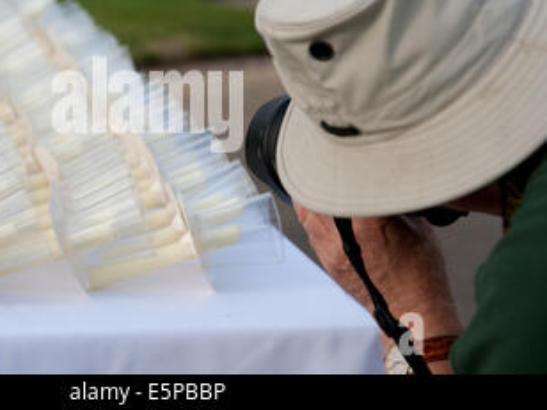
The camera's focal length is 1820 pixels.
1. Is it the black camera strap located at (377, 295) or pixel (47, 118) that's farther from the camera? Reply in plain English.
Given the black camera strap located at (377, 295) and pixel (47, 118), the farther one from the lens is pixel (47, 118).
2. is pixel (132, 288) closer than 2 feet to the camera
no
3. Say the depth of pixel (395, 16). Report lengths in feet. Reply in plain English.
Pixel (395, 16) sits 4.6 feet from the camera.
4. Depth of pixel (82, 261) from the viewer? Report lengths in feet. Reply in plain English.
Pixel (82, 261) is at a depth of 5.6 feet.
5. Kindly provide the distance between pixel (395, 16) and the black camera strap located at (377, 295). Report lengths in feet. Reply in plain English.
The direct distance between pixel (395, 16) and the black camera strap located at (377, 295) works out to 1.1 feet.
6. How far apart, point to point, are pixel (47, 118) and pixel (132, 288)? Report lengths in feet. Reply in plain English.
The actual distance between pixel (47, 118) and pixel (132, 288) is close to 1.2 feet.
